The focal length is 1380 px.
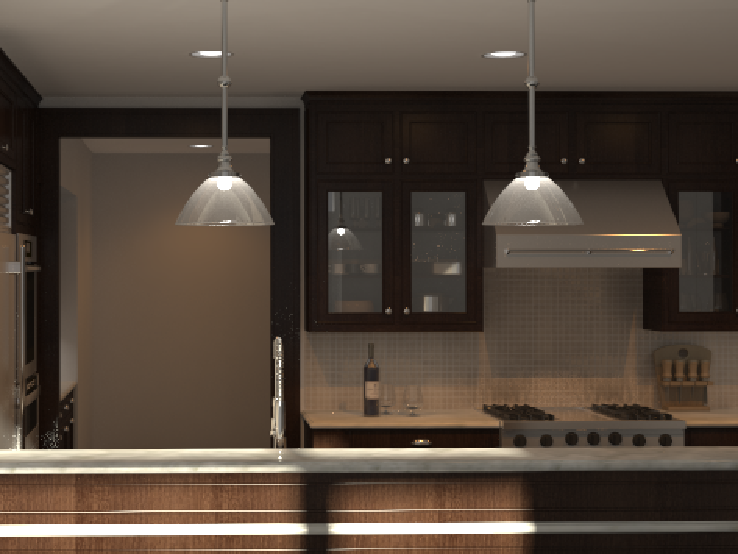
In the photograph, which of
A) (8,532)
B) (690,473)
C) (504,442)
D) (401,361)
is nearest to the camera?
(8,532)

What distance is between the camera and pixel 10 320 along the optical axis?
237 inches

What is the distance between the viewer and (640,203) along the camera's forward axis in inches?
284

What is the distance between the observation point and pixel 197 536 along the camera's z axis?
4073 mm

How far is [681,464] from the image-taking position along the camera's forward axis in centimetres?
425

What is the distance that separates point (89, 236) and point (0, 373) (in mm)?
4749

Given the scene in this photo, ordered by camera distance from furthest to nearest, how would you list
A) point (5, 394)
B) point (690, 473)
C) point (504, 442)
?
point (504, 442)
point (5, 394)
point (690, 473)

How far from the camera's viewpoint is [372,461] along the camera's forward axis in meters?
4.14

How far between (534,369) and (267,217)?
11.7ft

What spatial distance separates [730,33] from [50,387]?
12.6ft

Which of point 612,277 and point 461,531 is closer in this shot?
point 461,531

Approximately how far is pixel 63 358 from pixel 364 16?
4.87m

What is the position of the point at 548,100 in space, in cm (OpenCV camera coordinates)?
(92, -92, 729)

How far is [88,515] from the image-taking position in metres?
4.03

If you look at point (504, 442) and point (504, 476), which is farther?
point (504, 442)

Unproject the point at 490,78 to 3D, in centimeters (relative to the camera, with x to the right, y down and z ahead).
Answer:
(59, -96, 679)

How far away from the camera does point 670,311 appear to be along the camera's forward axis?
738 cm

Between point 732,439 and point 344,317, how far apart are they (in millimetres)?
2018

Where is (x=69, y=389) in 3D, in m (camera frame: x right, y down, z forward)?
(-1.91, 0.72, 8.66)

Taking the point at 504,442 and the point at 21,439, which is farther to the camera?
the point at 504,442

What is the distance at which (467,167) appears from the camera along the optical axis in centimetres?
724

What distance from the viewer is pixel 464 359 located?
754 cm

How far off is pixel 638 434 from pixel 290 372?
5.94 ft
